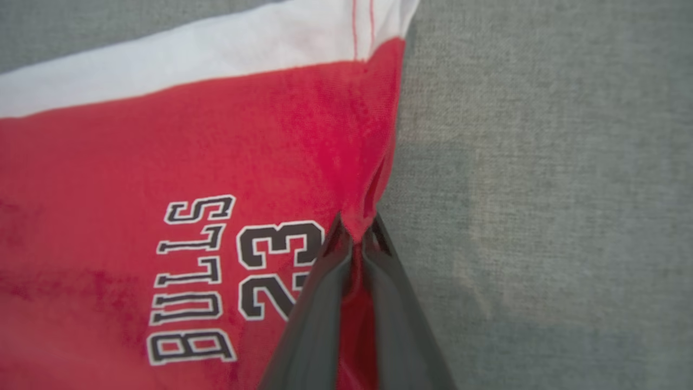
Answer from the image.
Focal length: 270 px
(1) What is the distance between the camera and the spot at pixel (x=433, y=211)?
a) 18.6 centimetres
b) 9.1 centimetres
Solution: b
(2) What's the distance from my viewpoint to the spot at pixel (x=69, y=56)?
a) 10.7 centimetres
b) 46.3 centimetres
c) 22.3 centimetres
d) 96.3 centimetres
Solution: a
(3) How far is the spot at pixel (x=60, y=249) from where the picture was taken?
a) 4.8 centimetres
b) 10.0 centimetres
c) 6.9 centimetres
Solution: b
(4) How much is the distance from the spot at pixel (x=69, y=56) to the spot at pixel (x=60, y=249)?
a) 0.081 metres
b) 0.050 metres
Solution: a
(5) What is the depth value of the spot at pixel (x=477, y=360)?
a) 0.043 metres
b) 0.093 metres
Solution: b
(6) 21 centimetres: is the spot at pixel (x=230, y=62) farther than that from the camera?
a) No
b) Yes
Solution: a
